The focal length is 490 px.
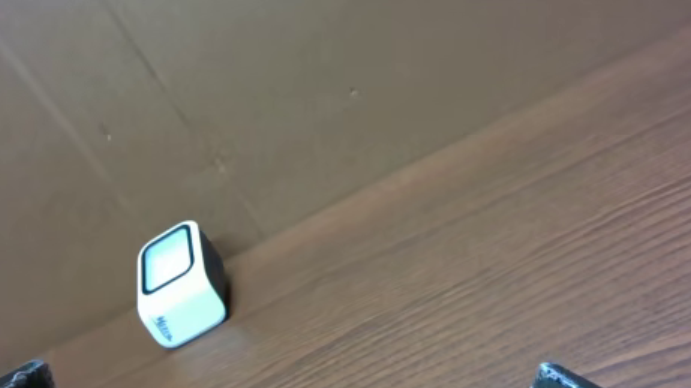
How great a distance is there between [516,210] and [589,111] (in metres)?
0.165

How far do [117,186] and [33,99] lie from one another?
14.8 centimetres

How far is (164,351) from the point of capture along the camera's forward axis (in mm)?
539

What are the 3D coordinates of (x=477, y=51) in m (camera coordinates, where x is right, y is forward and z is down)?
(0.150, 0.588, -0.164)

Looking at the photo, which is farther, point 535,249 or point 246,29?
point 246,29

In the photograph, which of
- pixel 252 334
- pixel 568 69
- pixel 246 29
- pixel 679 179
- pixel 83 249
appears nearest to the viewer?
pixel 679 179

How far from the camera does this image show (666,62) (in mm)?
546

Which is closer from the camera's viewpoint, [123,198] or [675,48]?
[675,48]

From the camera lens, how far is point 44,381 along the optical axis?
85 mm

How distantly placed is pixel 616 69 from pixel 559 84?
0.057 m

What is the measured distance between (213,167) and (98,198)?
6.72 inches

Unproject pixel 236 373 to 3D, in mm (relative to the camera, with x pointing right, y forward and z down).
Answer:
(-102, 438, 167)

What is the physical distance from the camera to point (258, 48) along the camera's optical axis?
1.866ft

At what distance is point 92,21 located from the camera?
543 millimetres

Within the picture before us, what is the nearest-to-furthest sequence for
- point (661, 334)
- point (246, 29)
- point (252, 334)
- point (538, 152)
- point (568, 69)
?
point (661, 334), point (252, 334), point (538, 152), point (246, 29), point (568, 69)

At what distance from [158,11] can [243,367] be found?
0.405 metres

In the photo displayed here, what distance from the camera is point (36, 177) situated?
2.016 feet

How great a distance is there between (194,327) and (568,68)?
1.721ft

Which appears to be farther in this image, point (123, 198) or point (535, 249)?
point (123, 198)

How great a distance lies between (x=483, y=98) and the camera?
2.001 ft

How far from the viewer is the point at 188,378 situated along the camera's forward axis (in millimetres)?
467

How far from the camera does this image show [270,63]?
22.72 inches

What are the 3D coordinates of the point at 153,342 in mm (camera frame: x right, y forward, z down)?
(-236, 570, 183)
